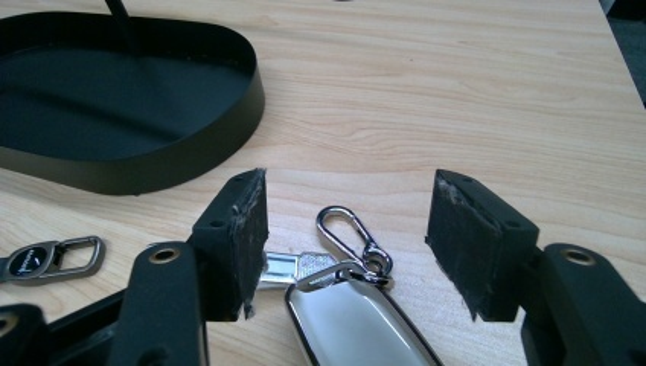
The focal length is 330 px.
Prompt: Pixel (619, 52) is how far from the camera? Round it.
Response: 26 centimetres

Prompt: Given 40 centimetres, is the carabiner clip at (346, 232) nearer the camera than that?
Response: Yes

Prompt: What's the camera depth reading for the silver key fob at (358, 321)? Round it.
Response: 12 centimetres

